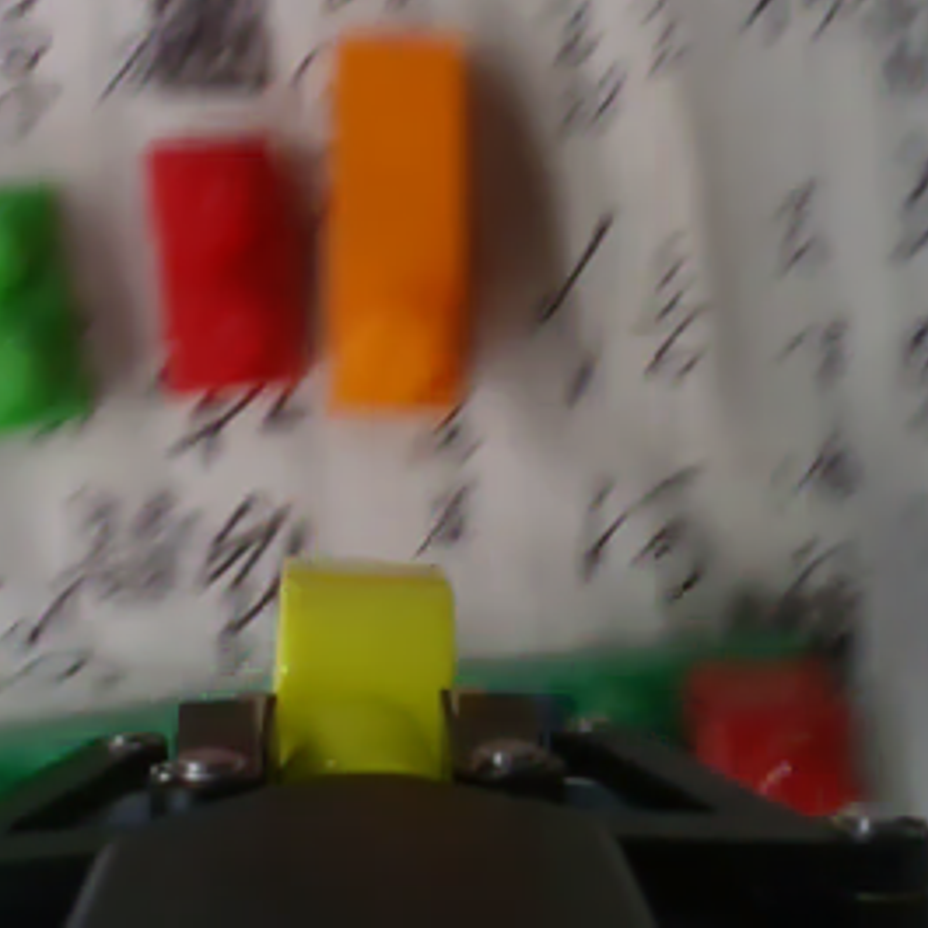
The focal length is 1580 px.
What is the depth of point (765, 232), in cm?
40.7
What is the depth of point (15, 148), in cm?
40.5
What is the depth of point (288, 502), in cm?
40.9
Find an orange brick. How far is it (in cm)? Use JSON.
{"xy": [393, 285], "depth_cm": 36.7}
